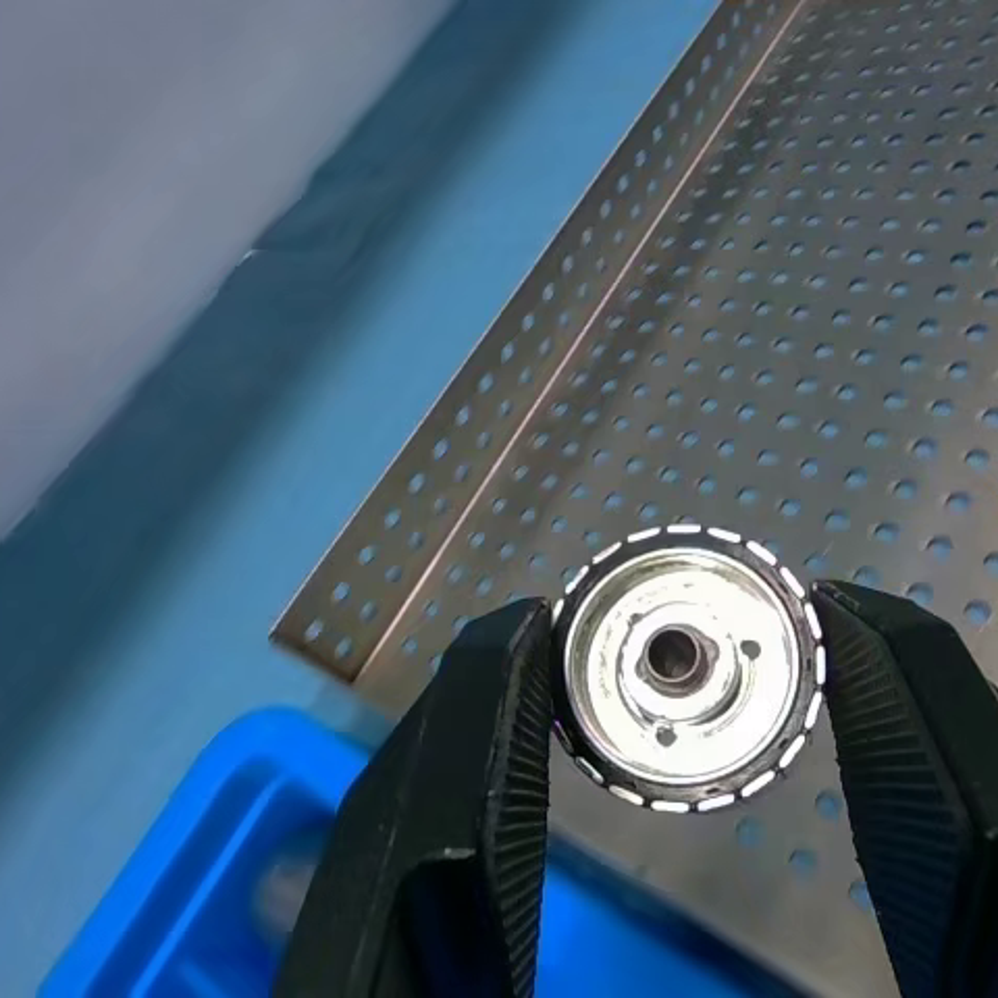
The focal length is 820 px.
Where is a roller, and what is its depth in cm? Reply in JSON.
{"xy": [685, 664], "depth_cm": 10.5}
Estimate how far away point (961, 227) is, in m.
0.292
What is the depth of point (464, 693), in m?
0.080
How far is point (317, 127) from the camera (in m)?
0.495
